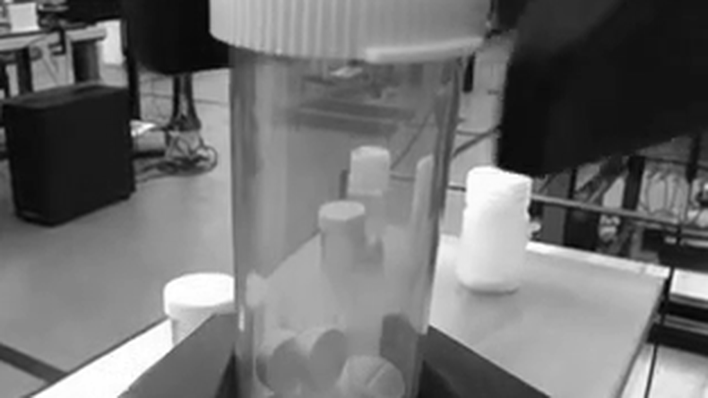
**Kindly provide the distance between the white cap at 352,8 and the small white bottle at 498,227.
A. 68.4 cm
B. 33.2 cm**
B

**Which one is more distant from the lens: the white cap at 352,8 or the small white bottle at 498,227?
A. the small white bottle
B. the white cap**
A

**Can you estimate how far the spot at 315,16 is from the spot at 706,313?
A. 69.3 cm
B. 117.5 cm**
A

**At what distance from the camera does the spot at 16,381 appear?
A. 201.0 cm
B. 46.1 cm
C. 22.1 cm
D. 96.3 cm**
A

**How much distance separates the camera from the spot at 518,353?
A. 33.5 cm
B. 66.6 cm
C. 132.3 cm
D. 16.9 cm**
A

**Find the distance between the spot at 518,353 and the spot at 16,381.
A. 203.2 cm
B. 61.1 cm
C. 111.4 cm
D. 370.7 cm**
A

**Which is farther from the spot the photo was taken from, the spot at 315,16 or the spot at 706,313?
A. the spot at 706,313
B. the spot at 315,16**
A

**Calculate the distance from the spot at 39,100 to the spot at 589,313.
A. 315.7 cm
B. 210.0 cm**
A

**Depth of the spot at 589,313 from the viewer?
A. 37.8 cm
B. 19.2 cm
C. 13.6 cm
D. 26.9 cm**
A

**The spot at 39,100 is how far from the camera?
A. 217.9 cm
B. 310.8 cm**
B

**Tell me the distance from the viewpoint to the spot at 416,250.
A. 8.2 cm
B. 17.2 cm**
A

